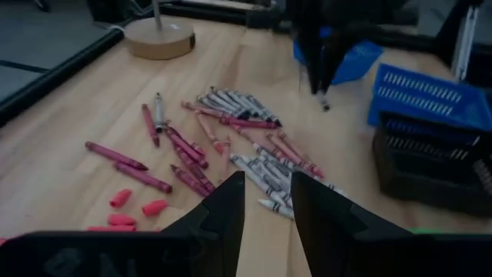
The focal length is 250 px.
- I'd like the distance from the camera to the silvery grey crayon near (236,158). Use centimetres. A rough figure will do. Reply in plain English.
- The range from the camera to the silvery grey crayon near (236,158) is 31 cm.
- What lateral offset do the fingertips have to make up to be aligned with the dark red crayon near (121,168) in centimetres? A rough figure will do. Reply in plain English.
- I need to move sideways to line up with the dark red crayon near (121,168), and the move is 16 cm to the left.
- Going 21 cm along the direction the fingers point: short of the dark red crayon near (121,168) still? Reply YES or NO.
- NO
- Which way should I jog the tool to line it up with the silvery grey crayon near (236,158), left or right? Reply in plain English.
- Measured against the claw, the silvery grey crayon near (236,158) lies left.
